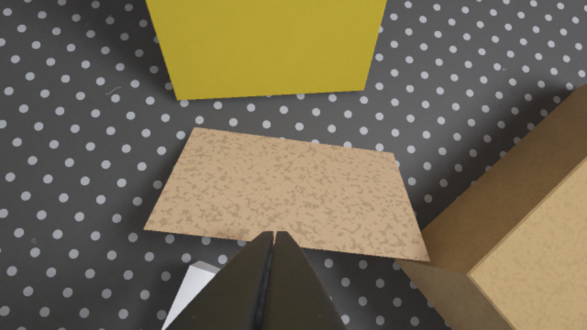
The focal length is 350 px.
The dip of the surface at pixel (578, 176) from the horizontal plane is 1 deg.
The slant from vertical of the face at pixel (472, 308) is 0 deg.
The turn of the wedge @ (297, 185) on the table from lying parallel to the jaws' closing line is 7 deg.
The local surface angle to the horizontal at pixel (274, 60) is 64 deg.
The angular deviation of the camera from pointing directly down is 11 deg.
